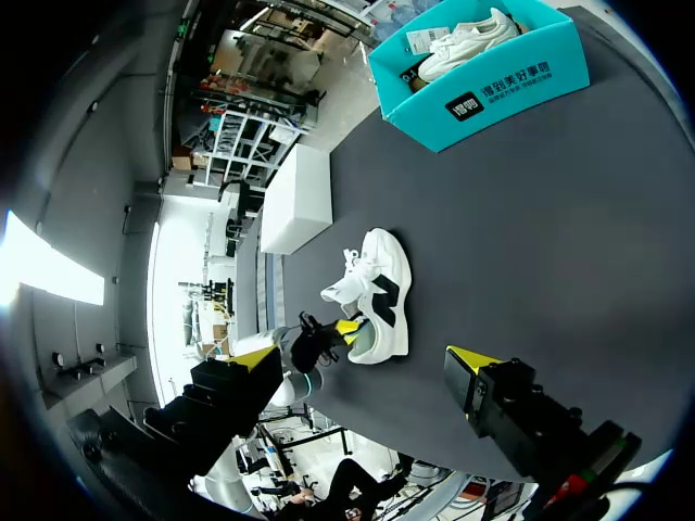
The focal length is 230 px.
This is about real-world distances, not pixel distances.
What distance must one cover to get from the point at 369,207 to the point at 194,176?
17.307 feet

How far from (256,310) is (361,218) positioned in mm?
1276

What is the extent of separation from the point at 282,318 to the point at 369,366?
0.65 meters

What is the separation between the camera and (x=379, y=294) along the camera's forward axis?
0.44m

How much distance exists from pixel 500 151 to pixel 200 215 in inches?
205.27

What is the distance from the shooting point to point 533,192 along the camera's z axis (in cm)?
27.7

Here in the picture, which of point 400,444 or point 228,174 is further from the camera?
point 228,174

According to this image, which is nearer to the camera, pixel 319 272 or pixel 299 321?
pixel 319 272

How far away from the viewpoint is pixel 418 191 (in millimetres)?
468

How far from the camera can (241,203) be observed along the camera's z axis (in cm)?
316.3

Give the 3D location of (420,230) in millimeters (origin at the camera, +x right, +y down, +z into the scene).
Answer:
(118, -76, 460)

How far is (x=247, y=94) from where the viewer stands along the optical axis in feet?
7.37

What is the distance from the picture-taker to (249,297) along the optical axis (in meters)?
1.76

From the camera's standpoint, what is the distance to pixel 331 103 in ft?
8.59

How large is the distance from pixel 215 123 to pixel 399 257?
3.69 metres

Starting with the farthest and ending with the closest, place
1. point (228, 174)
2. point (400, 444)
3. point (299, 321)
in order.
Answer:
1. point (228, 174)
2. point (299, 321)
3. point (400, 444)

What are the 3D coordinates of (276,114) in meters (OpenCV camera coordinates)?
(-1.279, -2.236, 2.617)

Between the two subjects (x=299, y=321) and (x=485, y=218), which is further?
(x=299, y=321)

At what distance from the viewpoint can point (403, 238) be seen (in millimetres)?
496

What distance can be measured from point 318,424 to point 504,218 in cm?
223.8

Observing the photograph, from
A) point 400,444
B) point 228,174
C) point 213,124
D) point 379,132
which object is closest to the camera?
point 400,444

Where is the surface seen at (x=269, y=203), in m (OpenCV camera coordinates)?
(-0.391, -0.265, 0.870)

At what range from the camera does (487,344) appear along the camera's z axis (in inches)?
13.00
